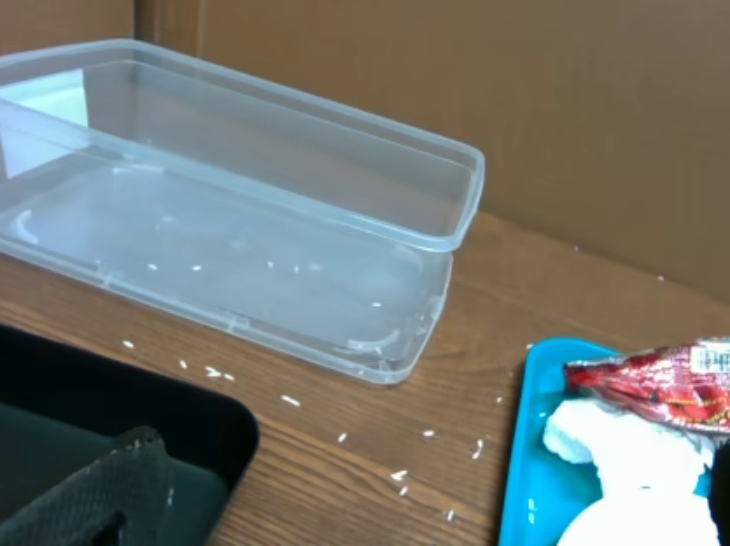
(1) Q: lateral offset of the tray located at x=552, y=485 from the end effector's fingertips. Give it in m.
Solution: 0.062 to the right
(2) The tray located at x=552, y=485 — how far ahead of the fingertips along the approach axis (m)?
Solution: 0.158
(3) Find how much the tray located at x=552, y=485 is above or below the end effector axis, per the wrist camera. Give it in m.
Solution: 0.181 down
